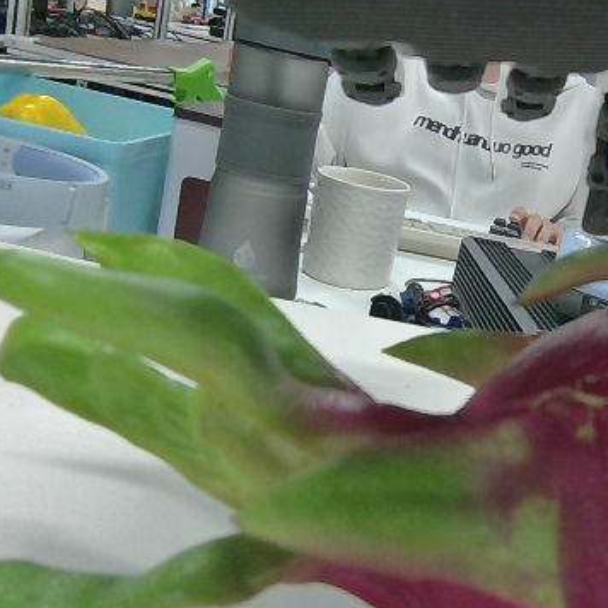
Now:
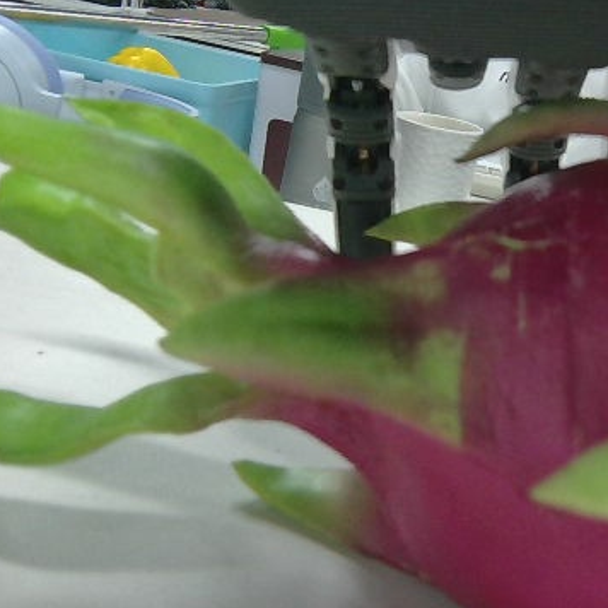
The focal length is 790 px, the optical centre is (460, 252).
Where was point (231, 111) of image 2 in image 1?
[140, 170]
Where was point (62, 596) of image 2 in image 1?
out of view
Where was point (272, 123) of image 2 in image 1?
[185, 182]
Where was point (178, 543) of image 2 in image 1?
out of view
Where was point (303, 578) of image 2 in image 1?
out of view
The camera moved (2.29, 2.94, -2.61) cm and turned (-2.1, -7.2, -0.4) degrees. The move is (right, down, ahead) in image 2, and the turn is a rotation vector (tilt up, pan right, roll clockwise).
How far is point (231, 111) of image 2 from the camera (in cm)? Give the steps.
Same point in image 1: (140, 170)
Lens distortion: small
Corrected for the turn = (140, 170) rotated by (2.1, 7.2, 0.4) degrees = (250, 143)
Parallax in y = 143 - 111 = 32 px
Pixels from centre = 143 - 252 = -109 px
Depth = (focal length * move down - pixels from centre * move ahead) / parallax = (790 * 2.94 - (-109) * (-2.61)) / 32 = (2322.6 - 284.49) / 32 = 2038.11 / 32 = 63.7 cm
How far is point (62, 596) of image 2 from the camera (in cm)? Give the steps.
Same point in image 1: out of view, so can't triangulate
Estimated depth ≈ 15.1 cm
